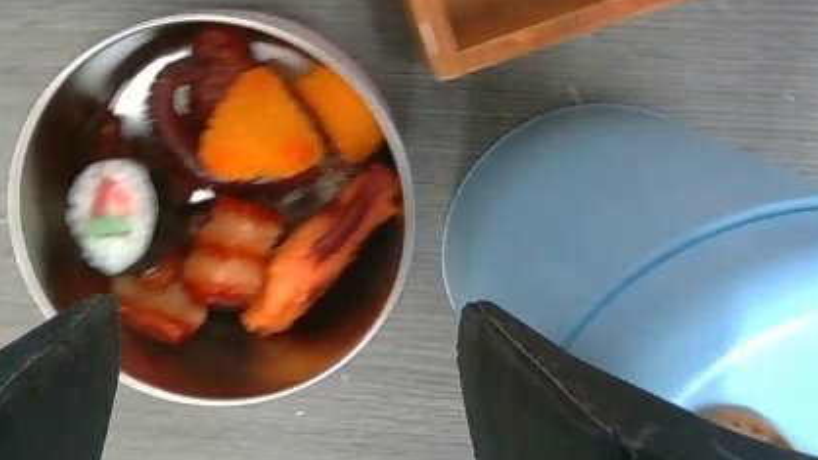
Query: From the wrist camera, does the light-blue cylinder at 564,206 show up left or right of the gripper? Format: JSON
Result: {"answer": "right"}
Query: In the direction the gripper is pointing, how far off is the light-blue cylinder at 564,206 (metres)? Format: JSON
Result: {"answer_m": 0.045}
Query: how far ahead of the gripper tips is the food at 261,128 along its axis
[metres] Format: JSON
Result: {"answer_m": 0.085}
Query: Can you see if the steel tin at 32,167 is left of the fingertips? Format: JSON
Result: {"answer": true}
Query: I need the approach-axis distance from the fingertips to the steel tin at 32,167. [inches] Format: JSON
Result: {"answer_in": 2.9}
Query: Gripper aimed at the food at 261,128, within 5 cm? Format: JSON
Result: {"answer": true}
